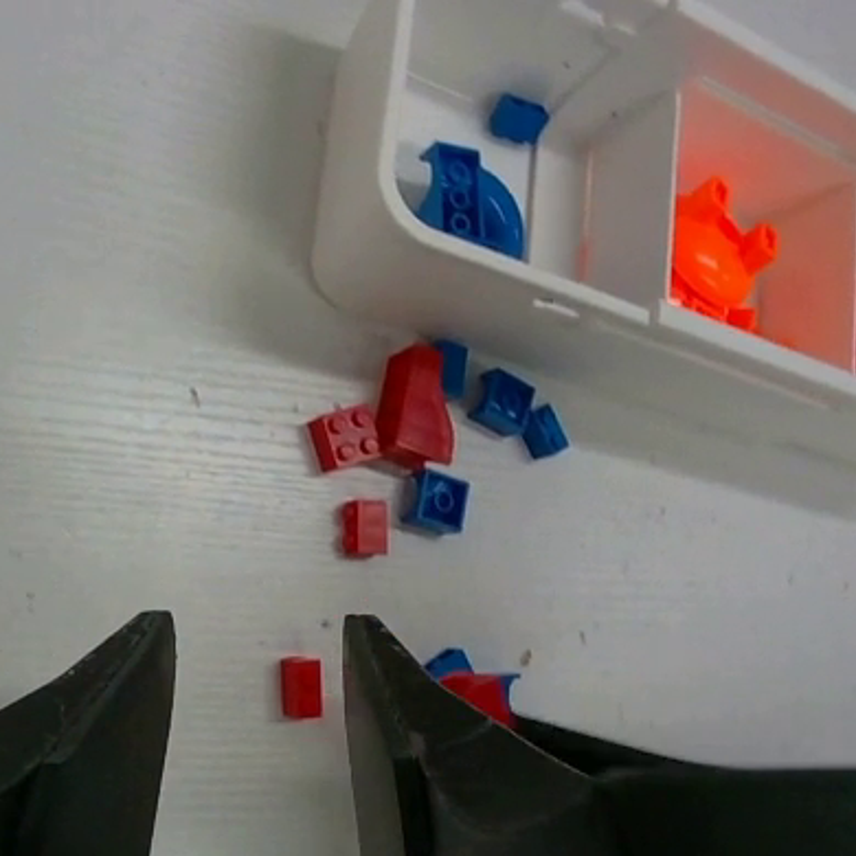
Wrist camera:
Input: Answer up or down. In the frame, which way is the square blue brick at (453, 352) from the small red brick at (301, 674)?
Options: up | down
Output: up
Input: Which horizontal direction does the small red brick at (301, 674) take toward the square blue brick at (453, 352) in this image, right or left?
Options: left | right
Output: right
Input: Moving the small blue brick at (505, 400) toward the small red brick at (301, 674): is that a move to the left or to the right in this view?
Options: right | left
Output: left
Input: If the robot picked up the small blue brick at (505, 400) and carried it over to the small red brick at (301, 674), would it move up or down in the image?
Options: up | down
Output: down
